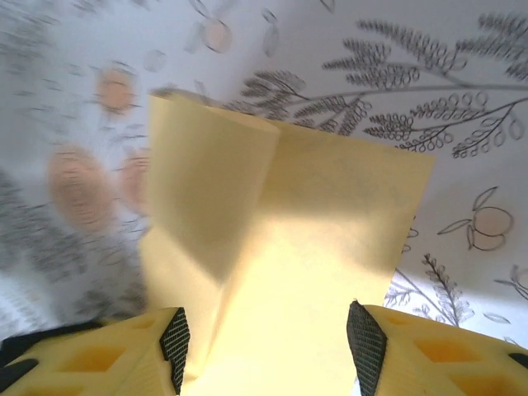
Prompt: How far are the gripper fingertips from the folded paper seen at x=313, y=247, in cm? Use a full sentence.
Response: From the end effector fingertips to the folded paper seen at x=313, y=247 it is 3.1 cm.

